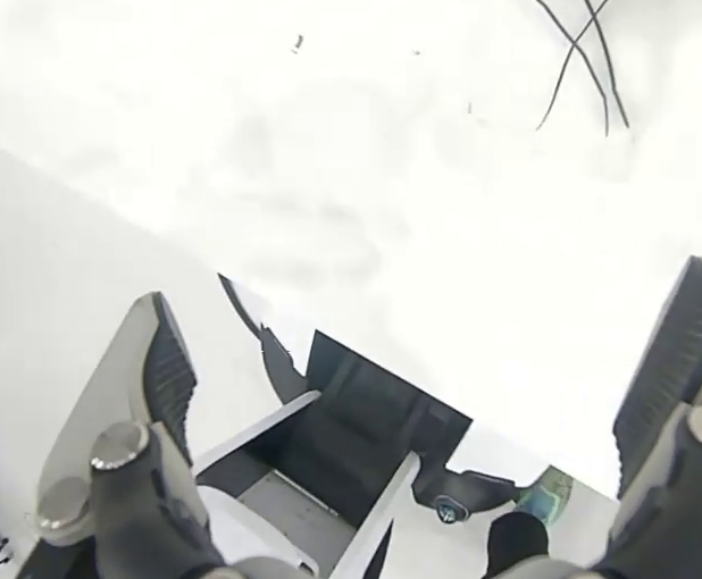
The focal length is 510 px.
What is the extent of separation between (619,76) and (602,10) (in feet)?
0.097

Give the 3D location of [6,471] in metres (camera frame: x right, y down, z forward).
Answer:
(-2.313, 1.222, 3.913)

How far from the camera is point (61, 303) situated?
7.352 feet

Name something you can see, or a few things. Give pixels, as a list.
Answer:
- clear sheet [663, 59]

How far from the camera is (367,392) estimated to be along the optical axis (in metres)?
0.824

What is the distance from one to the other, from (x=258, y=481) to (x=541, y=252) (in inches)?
25.94

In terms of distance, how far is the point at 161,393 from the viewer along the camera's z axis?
103mm

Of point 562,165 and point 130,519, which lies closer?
point 130,519

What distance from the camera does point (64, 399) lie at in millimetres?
2766

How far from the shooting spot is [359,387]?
827mm

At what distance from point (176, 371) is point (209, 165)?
30.3 centimetres

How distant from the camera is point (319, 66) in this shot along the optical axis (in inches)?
11.54

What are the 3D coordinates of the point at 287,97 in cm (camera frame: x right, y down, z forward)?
(-3.7, -12.2, 31.7)

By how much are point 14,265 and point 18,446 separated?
5.787 feet

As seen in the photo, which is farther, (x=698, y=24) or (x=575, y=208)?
(x=575, y=208)

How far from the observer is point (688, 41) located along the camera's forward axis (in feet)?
0.621

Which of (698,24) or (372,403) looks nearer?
(698,24)

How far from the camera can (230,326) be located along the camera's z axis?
1665 millimetres
